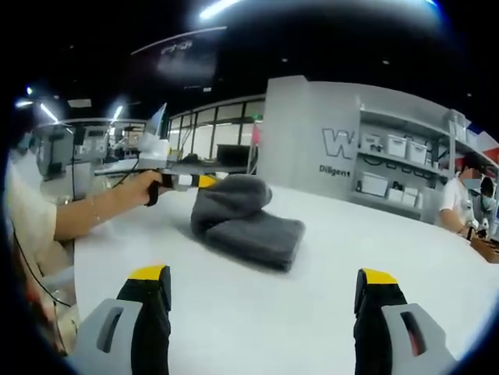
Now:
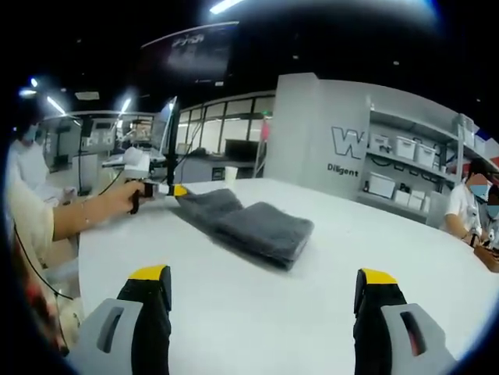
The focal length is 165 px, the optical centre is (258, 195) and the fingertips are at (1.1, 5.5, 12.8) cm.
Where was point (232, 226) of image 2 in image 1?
[227, 231]
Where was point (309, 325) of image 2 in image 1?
[308, 326]
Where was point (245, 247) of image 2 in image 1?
[241, 252]
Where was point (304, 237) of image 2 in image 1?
[297, 238]
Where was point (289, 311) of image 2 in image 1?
[287, 312]
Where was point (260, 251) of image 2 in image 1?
[256, 255]
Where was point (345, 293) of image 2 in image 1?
[342, 293]
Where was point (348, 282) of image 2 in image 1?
[345, 282]
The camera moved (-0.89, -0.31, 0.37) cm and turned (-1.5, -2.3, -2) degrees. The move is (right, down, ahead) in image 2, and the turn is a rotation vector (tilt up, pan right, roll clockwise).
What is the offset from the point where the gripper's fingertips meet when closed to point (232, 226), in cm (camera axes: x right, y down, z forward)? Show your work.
Match in image 1: (227, 231)
Lens distortion: small
With the camera's turn undone = (227, 231) rotated by (1.5, 2.3, 2) degrees = (233, 225)
Disparity in x = 233 − 232 = 1 px, too small to triangulate
Depth ≈ 30.1 cm
Right of the camera = (x − centre x) × depth / focal length = (232 − 258) × 30.1 / 165 = -4.7 cm
Down from the camera = (y − centre y) × depth / focal length = (226 − 195) × 30.1 / 165 = 5.7 cm
Offset = (right, down, depth) − fingertips = (-4.7, 5.7, 30.1) − (1.1, 5.5, 12.8) = (-5.8, 0.2, 17.3) cm
Between the fingers? no
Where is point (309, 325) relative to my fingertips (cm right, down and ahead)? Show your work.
Match in image 1: (308, 326)
Lens distortion: too large to triangulate
Depth ≈ 15.2 cm
Right of the camera ≈ 6.5 cm
Down from the camera ≈ 16.3 cm
Offset = (right, down, depth) − fingertips = (6.5, 16.3, 15.2) − (1.1, 5.5, 12.8) = (5.4, 10.8, 2.4) cm
Between the fingers? no
